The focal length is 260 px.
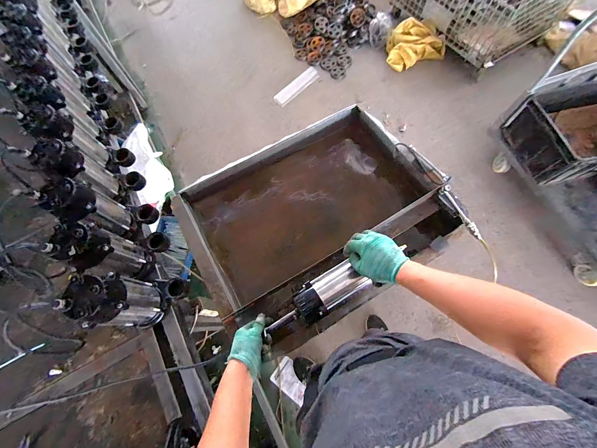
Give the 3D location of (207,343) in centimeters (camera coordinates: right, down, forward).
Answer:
(-45.3, 59.9, 132.0)

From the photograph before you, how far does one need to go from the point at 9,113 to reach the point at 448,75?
2322 mm

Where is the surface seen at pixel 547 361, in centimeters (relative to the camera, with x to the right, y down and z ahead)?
(30.9, 17.0, 32.7)

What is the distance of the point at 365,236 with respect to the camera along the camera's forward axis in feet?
1.928

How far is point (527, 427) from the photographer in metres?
0.211

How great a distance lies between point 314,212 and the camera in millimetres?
938

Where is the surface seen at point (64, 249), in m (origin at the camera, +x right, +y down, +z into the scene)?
(-0.482, 0.052, 0.545)

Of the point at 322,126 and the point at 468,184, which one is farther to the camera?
the point at 468,184

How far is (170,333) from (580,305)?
2.056 meters

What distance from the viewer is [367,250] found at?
559 millimetres

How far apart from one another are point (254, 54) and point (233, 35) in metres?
0.201

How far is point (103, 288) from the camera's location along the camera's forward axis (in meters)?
0.523

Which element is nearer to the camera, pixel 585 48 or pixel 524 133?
pixel 524 133

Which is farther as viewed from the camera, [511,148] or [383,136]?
[511,148]

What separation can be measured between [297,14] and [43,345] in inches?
104.70

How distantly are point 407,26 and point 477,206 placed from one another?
1.317 meters

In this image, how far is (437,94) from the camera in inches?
75.72

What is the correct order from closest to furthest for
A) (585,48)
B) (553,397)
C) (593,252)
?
(553,397)
(593,252)
(585,48)

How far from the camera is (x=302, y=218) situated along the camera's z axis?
37.05 inches

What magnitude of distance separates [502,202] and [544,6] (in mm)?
1295

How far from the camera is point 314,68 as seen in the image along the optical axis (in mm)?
2015

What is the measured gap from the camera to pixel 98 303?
51.6cm

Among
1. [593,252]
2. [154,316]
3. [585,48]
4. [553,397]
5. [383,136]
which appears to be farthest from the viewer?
[585,48]
